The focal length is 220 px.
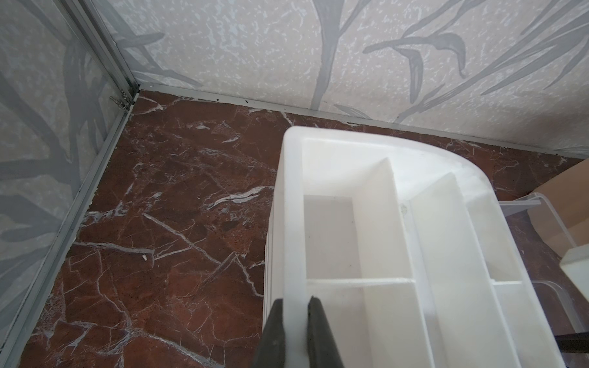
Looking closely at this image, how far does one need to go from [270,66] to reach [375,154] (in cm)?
36.1

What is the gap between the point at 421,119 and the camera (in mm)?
515

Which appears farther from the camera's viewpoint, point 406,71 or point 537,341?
point 406,71

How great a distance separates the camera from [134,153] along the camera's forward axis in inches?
14.84

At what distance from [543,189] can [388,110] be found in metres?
0.346

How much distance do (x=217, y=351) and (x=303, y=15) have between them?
47.2 centimetres

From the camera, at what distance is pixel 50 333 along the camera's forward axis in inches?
10.50

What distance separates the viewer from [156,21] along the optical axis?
1.186 ft

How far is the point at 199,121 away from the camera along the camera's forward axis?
1.386 feet

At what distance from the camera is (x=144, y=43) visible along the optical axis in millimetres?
393

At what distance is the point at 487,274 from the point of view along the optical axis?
0.135m

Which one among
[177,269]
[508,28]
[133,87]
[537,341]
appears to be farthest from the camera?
[133,87]

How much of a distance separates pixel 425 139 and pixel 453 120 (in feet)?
0.297

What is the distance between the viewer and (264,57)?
1.341 feet

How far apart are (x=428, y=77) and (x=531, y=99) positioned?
24.6 centimetres

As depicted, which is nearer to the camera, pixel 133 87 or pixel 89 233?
pixel 89 233

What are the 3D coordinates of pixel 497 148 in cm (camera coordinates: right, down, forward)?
(49.5, -8.1, 52.3)

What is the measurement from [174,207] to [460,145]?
2.009ft

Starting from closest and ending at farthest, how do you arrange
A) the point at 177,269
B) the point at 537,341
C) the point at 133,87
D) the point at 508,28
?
the point at 537,341, the point at 177,269, the point at 508,28, the point at 133,87

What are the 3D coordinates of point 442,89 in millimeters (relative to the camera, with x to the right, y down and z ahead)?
(308, -184, 448)

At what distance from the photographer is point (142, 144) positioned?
385 mm

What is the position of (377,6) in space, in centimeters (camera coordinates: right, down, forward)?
(12.7, -25.3, 33.2)

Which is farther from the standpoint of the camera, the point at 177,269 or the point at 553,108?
the point at 553,108
